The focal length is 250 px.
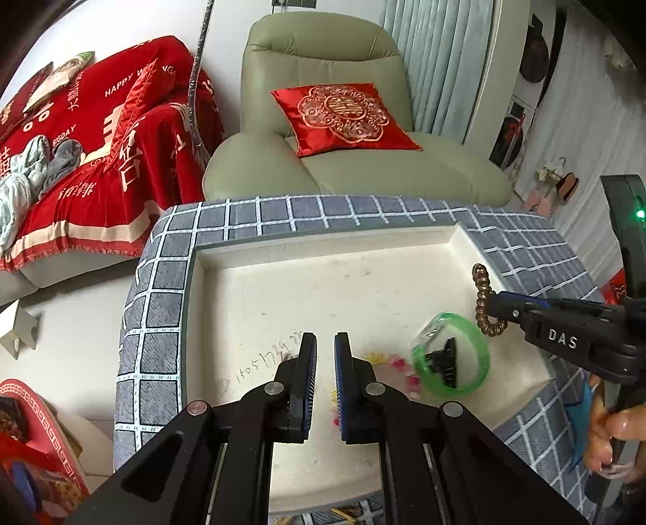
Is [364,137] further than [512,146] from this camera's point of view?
No

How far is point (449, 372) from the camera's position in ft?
0.551

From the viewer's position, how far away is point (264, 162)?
529mm

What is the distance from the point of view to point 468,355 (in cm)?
19.1

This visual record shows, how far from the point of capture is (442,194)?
59.8 centimetres

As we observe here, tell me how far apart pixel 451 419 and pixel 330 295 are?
0.170m

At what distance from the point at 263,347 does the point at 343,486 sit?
12.2cm

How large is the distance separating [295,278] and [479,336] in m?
0.181

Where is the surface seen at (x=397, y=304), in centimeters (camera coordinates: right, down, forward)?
(6.6, 2.6, 22.3)

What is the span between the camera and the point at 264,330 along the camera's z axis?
195mm

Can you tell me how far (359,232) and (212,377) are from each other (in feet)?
0.611

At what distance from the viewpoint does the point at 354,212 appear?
0.314 meters

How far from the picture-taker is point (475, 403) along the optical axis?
163 mm

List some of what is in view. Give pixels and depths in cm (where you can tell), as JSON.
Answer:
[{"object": "green bangle", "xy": [452, 351]}, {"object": "white tray", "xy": [250, 307], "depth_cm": 20.7}, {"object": "red cushion", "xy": [343, 117], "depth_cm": 67.8}, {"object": "green armchair", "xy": [343, 162], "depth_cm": 63.0}, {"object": "red blanket", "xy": [101, 141]}]

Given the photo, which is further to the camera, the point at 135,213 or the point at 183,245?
the point at 135,213

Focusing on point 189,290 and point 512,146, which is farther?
point 512,146

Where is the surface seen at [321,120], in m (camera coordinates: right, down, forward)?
(-0.015, -0.482, 0.666)

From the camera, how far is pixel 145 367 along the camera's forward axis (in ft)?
0.510
